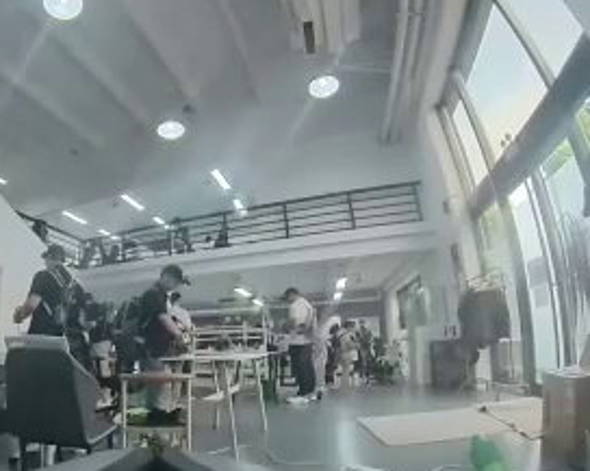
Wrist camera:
**What is the direct line distance between the surface at column 352, row 205 and the surface at column 439, row 94, in meters? No need to be exact.**
2.3 m

**What is the direct line distance between the surface at column 311, row 452 and the surface at column 300, row 435, in meters? No need to be exact.**
0.5 m

**What is the direct line distance between the surface at column 270, row 64 and the surface at column 57, row 31, in meters? No need to be exact.**
3.7 m

**Which sits closer to the camera, the surface at column 352, row 205 or the surface at column 439, row 94, in this frame?**
the surface at column 439, row 94

**For the surface at column 270, row 64 and the surface at column 300, row 435, how much farther from the camera is the first, in meters? No need to be exact.**
3.2 m

**How far away from the viewer does the surface at column 311, row 452 sit, in meters? No need to be exact.**
2.2 m

**quick q: the surface at column 430, row 237 under 3.6 m from the cam?**
no

**I want to know how far the surface at column 57, row 31 is from the camera. I need it in meters. No need to be exact.**
4.2 m

